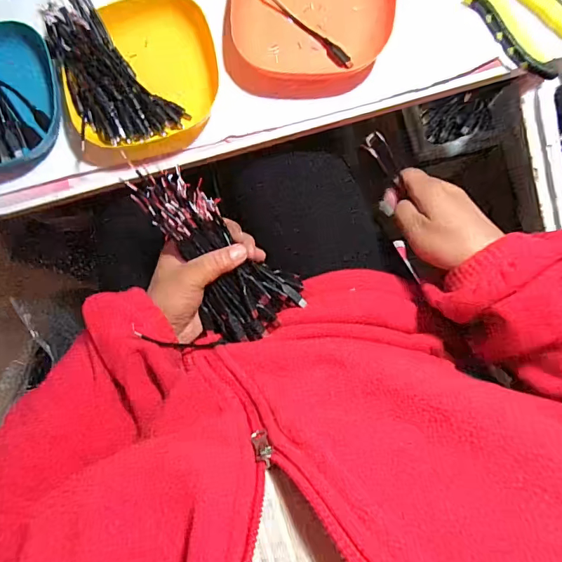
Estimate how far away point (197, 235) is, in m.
0.36
